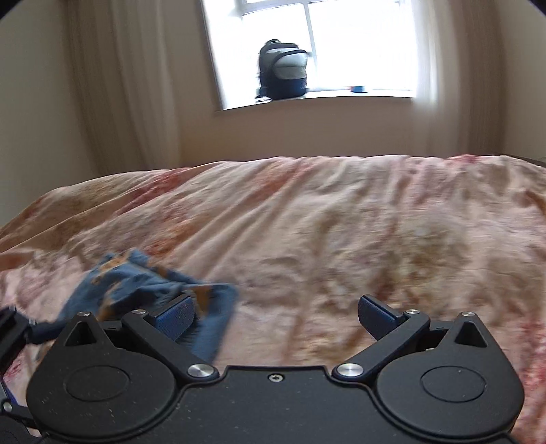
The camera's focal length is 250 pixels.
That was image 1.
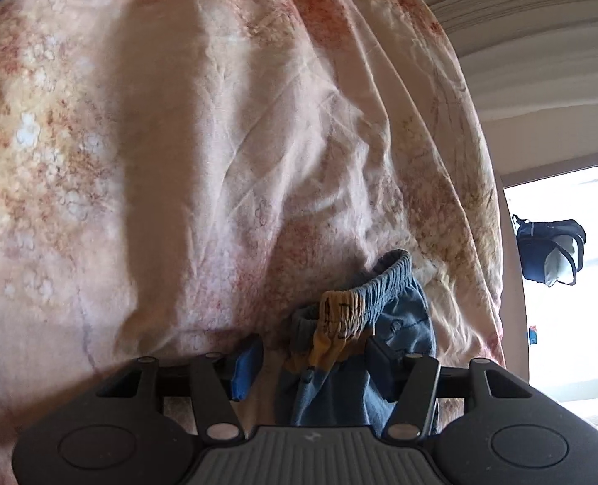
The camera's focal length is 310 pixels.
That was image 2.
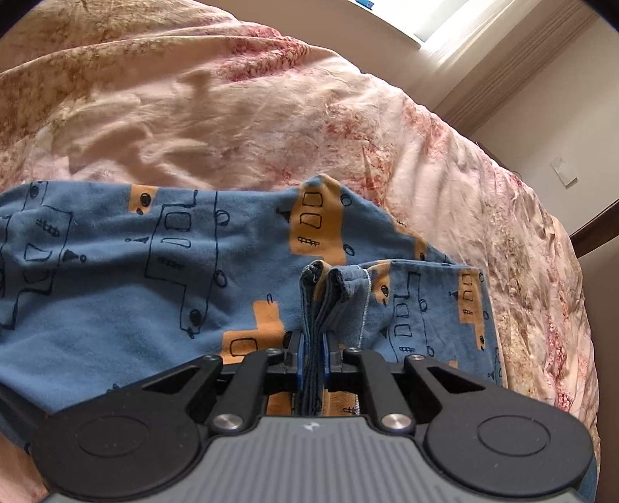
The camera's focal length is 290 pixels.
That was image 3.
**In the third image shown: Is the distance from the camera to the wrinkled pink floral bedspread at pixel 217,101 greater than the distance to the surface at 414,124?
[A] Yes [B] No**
B

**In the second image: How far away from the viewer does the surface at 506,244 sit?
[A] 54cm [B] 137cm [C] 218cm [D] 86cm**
B

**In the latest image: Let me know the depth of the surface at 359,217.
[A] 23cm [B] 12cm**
A

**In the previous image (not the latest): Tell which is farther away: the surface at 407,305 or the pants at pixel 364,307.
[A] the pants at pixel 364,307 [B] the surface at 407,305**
B

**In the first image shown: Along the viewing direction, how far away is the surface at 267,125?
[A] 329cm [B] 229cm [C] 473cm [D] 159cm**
D

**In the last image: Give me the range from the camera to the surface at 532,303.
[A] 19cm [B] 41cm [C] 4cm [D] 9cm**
B

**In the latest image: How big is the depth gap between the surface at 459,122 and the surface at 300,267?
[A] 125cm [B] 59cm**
A

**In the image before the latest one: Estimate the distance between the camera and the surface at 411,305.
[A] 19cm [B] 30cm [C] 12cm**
A

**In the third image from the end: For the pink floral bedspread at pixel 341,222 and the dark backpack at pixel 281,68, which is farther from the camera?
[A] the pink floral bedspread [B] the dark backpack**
B

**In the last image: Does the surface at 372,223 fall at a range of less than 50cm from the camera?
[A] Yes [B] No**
A

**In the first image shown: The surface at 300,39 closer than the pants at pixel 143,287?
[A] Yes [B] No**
B

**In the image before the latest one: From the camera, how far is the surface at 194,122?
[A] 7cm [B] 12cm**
B

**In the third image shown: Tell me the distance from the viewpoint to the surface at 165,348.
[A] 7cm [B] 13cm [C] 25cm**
B

